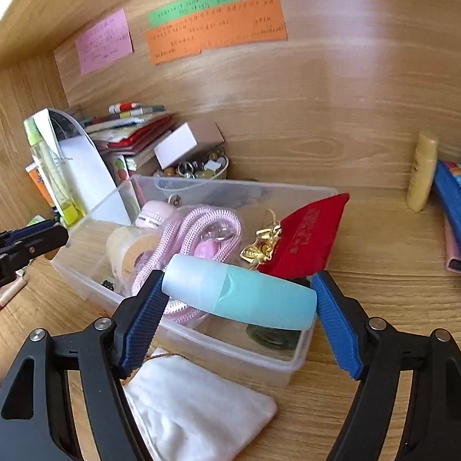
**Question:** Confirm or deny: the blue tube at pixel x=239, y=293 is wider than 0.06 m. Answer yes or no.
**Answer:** No

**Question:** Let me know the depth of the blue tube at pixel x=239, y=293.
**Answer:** 10.0 cm

